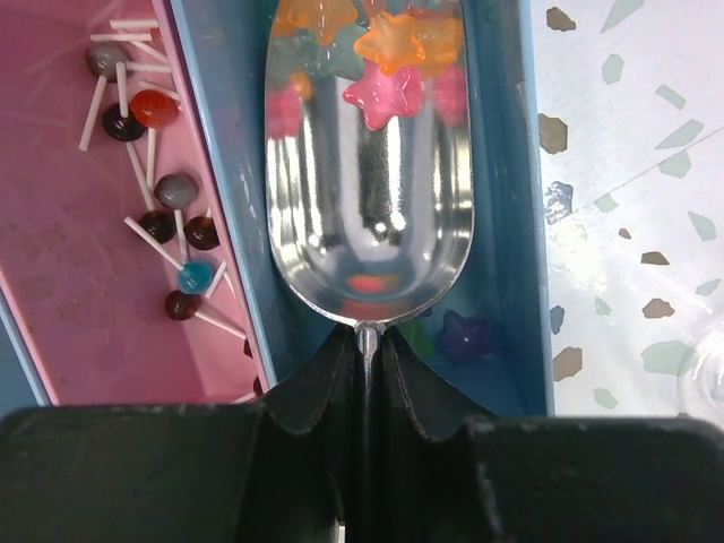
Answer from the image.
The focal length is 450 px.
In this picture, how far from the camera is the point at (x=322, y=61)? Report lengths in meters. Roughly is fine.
0.13 m

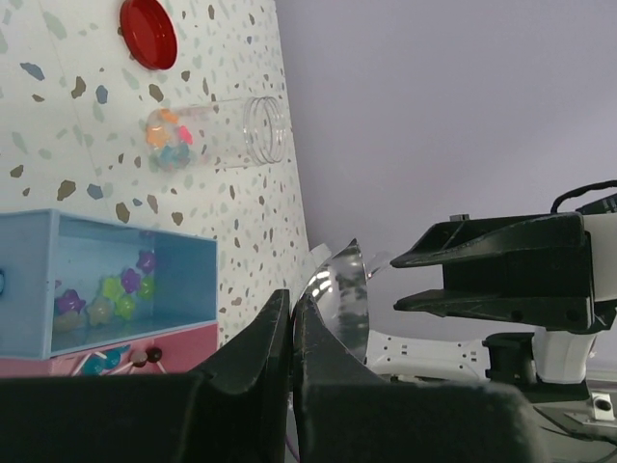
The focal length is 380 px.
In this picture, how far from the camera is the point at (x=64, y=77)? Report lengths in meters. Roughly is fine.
0.27 m

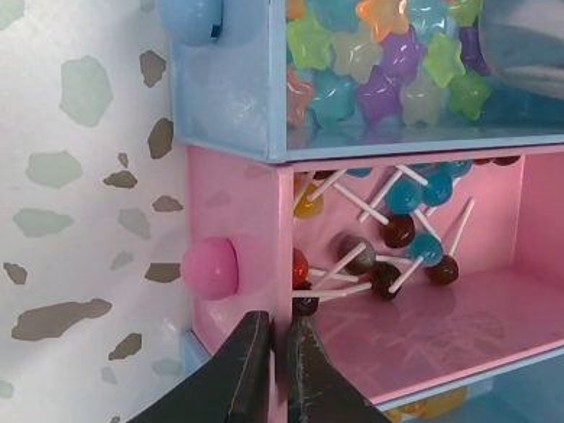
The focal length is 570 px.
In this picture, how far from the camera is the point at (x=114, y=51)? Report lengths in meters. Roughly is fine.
0.18 m

